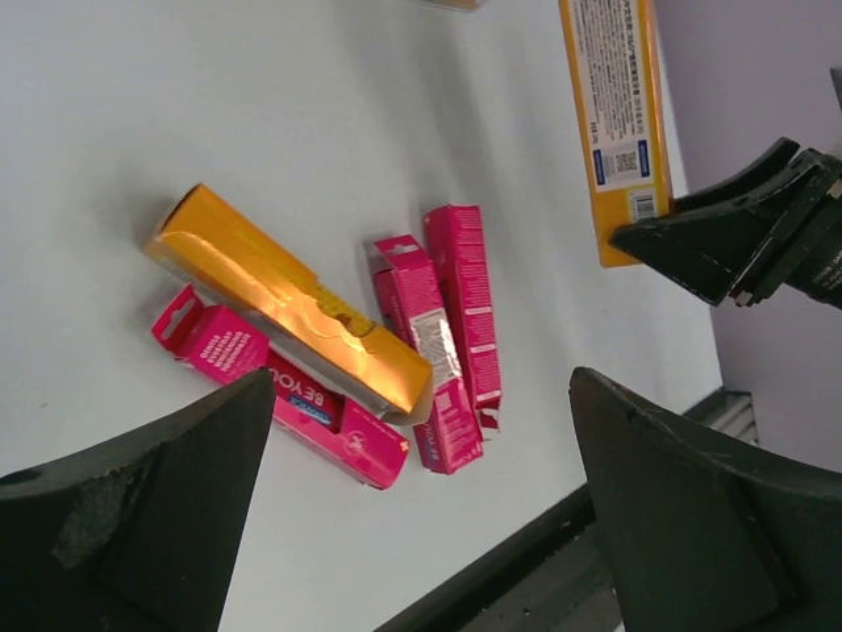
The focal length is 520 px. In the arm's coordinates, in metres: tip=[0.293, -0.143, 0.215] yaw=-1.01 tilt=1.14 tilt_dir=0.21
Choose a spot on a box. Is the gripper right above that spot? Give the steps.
Box: pixel (212, 339)
Going straight down, the gripper lands at: (218, 387)
Offset right in the picture ≈ -0.013 m
Offset up in the picture ≈ 0.026 m
Picture right, in the arm's axes = (cos(yaw), sin(yaw)) = (cos(-1.01), sin(-1.01)) = (0.532, -0.847)
Picture up, in the arm's axes = (-sin(yaw), cos(yaw)) = (0.847, 0.532)
Move = offset right × picture right + offset up × picture up = -0.013 × (0.532, -0.847) + 0.026 × (0.847, 0.532) = (0.015, 0.025) m
New position = tip + move = (0.293, -0.143) + (0.015, 0.025) = (0.308, -0.118) m
Length of the move = √(0.015² + 0.025²) = 0.029 m
Lined up (within 0.02 m)? 0.029 ≥ 0.02, so no
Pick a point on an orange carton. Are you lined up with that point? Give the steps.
Orange carton: pixel (203, 242)
Going straight down, the gripper lands at: (218, 387)
Offset right in the picture ≈ -0.026 m
Offset up in the picture ≈ 0.074 m
Picture right, in the arm's axes = (cos(yaw), sin(yaw)) = (cos(-1.01), sin(-1.01)) = (0.532, -0.847)
Picture up, in the arm's axes = (-sin(yaw), cos(yaw)) = (0.847, 0.532)
Move = offset right × picture right + offset up × picture up = -0.026 × (0.532, -0.847) + 0.074 × (0.847, 0.532) = (0.049, 0.061) m
New position = tip + move = (0.293, -0.143) + (0.049, 0.061) = (0.342, -0.082) m
Length of the move = √(0.049² + 0.061²) = 0.078 m
Lined up (within 0.02 m)? 0.078 ≥ 0.02, so no
